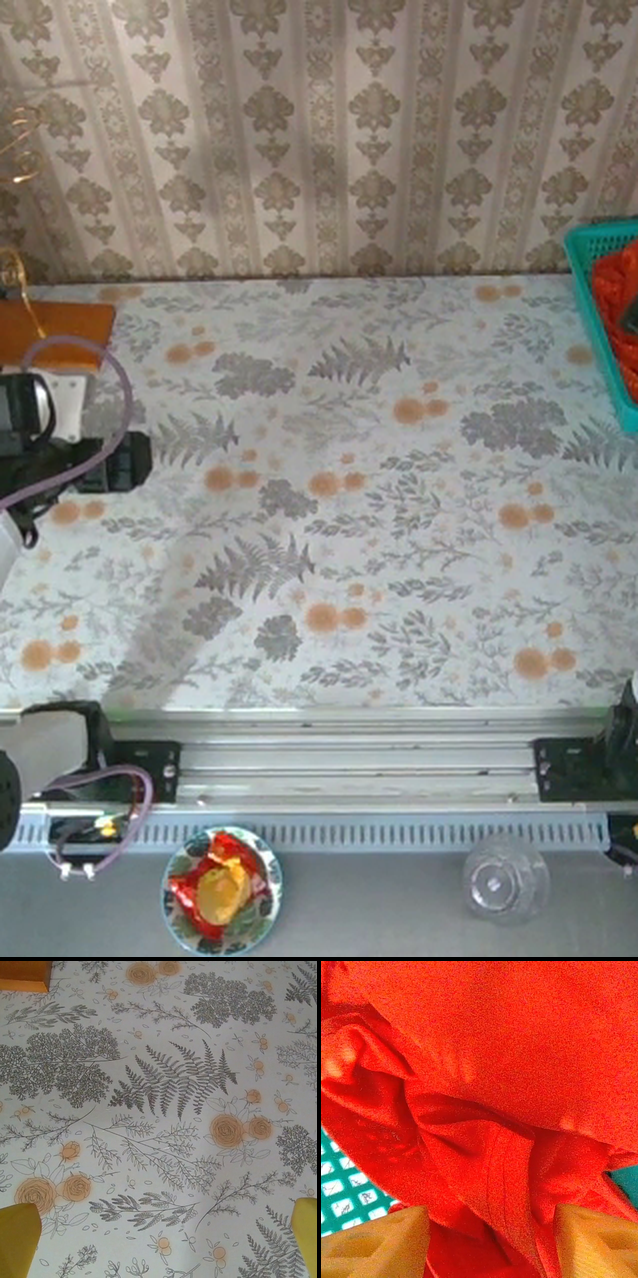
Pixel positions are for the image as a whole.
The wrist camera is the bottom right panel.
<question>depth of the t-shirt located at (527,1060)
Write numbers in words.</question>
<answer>Ten centimetres.</answer>
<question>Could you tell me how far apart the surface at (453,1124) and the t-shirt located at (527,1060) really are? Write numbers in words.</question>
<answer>Five centimetres.</answer>
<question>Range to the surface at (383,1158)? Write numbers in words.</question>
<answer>Thirteen centimetres.</answer>
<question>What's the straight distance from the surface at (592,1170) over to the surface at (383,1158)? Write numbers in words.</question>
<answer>Ten centimetres.</answer>
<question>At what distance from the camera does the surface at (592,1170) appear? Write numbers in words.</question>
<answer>Twelve centimetres.</answer>
